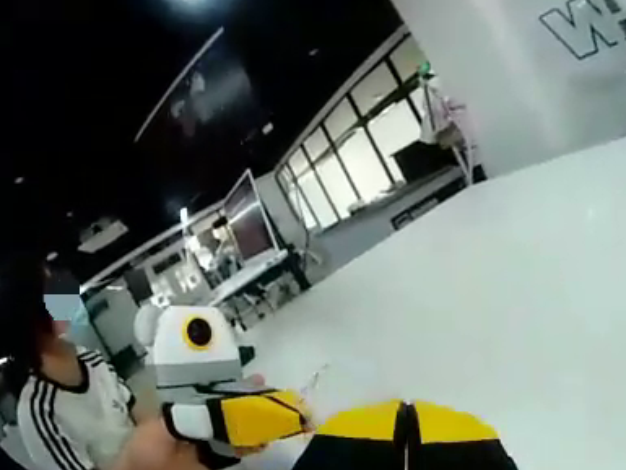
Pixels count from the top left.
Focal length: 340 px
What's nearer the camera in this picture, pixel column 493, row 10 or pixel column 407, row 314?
pixel column 407, row 314
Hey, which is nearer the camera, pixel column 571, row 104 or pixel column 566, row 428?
pixel column 566, row 428
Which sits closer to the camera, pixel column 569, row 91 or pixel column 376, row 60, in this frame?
pixel column 569, row 91
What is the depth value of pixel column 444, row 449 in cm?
roughly 7 cm
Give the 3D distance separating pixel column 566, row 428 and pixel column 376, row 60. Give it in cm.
roughly 451 cm
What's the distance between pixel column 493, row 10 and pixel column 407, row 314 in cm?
roughly 258 cm
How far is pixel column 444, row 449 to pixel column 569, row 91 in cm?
roughly 255 cm
